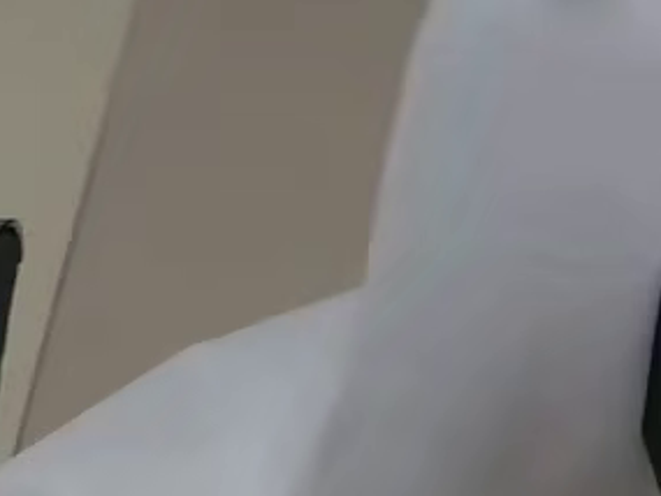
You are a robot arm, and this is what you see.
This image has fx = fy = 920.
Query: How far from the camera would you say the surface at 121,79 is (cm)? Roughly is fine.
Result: 42 cm.
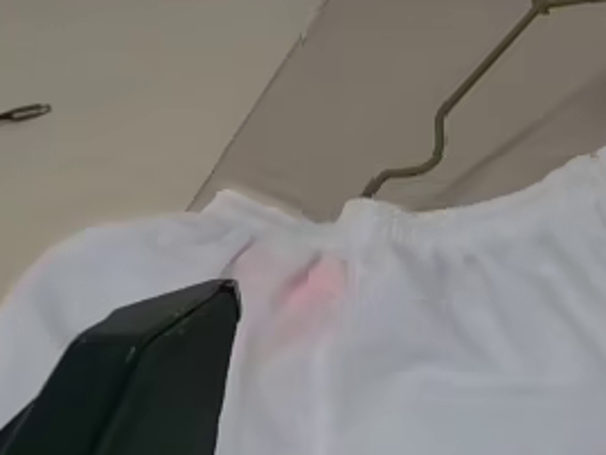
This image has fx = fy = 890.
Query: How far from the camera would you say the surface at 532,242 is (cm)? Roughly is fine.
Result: 41 cm.
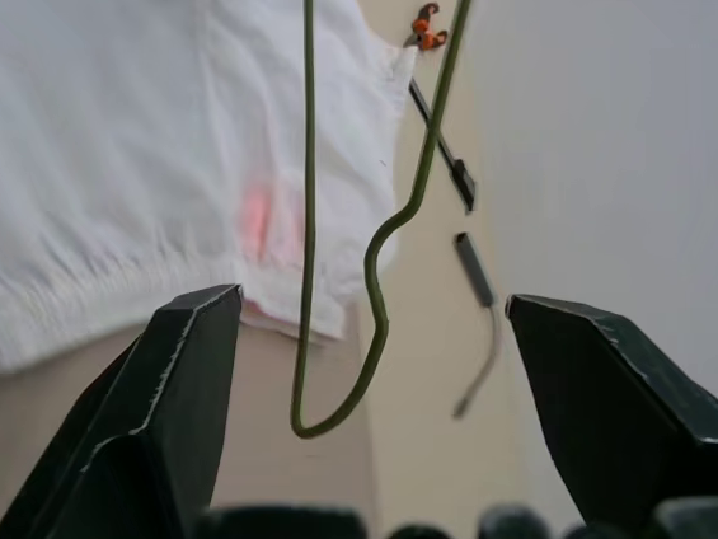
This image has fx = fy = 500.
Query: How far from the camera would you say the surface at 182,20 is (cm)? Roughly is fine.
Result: 25 cm.
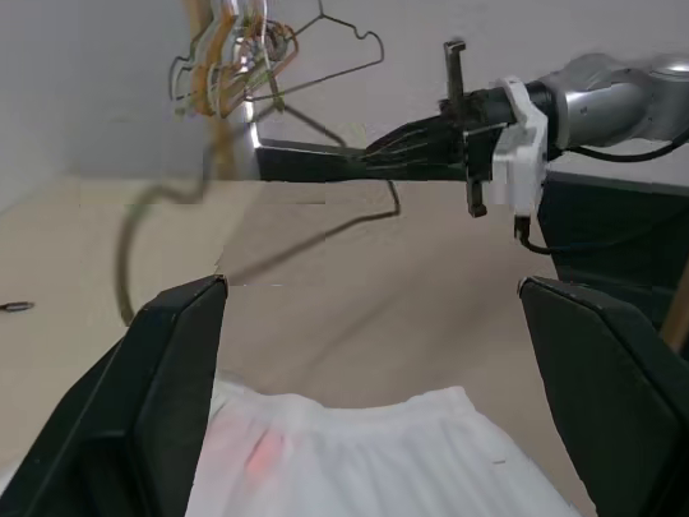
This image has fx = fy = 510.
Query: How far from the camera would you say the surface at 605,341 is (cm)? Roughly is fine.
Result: 8 cm.
